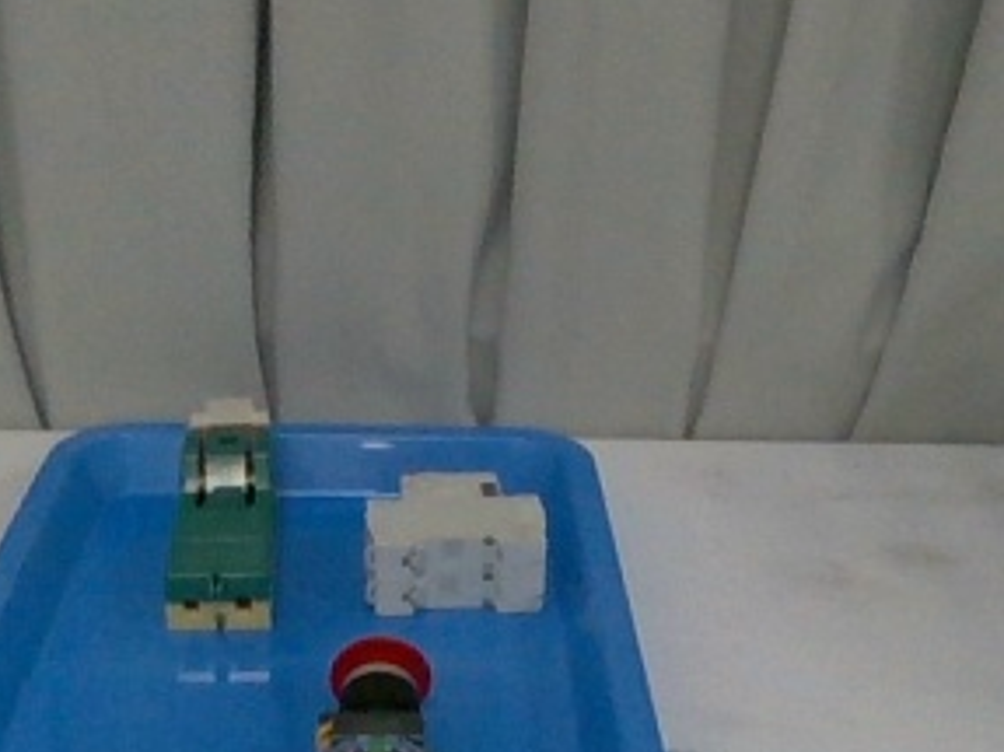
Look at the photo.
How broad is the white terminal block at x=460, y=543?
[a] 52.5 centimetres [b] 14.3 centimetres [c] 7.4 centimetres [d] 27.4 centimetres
c
